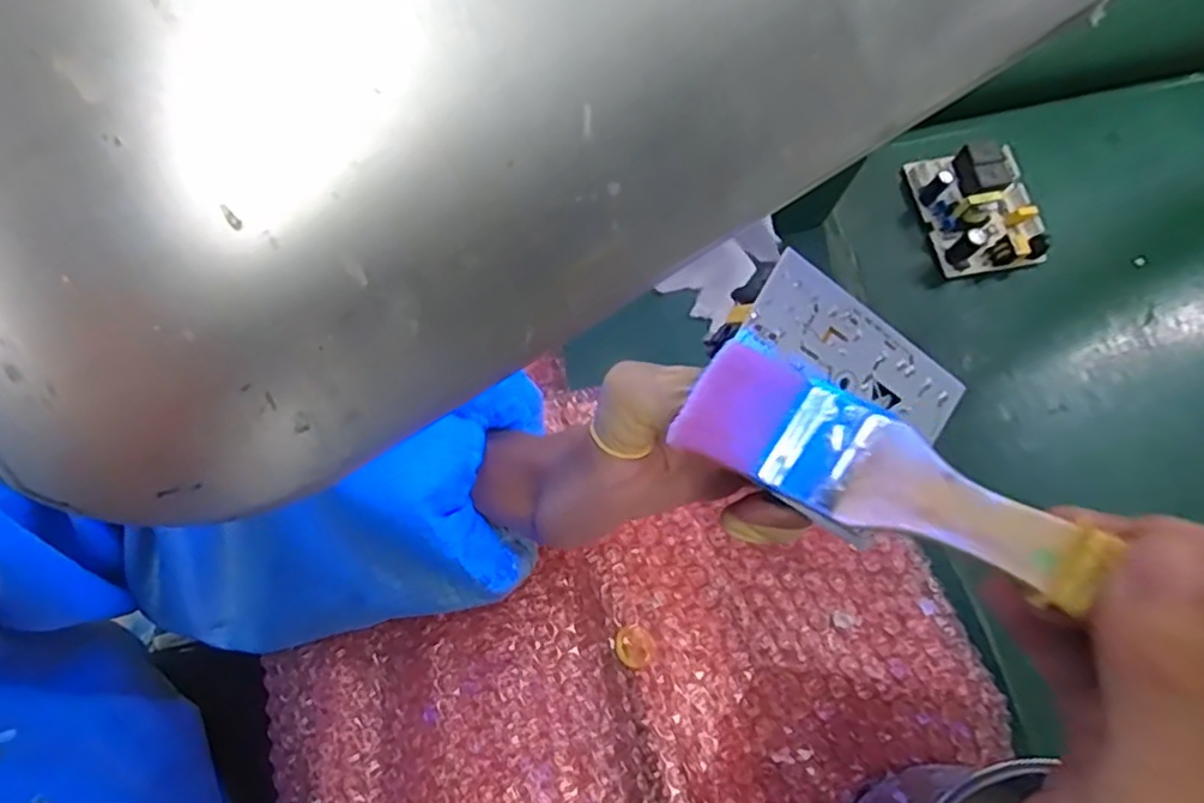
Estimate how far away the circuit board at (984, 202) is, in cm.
41.6
